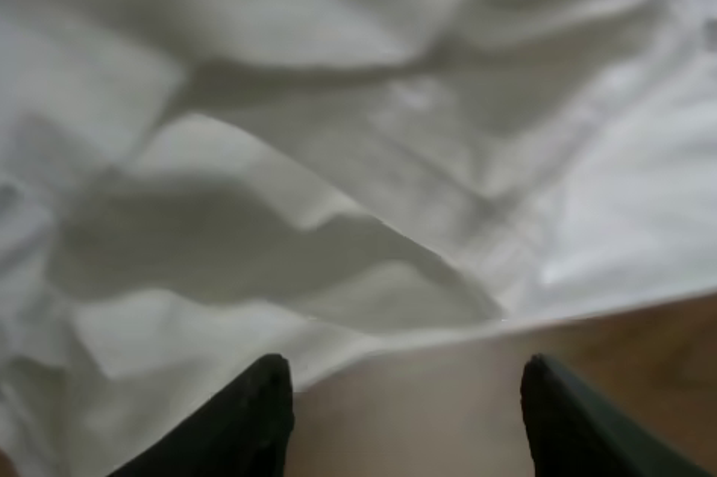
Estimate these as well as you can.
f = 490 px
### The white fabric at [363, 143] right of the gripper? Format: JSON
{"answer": false}

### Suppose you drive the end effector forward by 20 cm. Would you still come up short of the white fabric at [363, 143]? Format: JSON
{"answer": false}

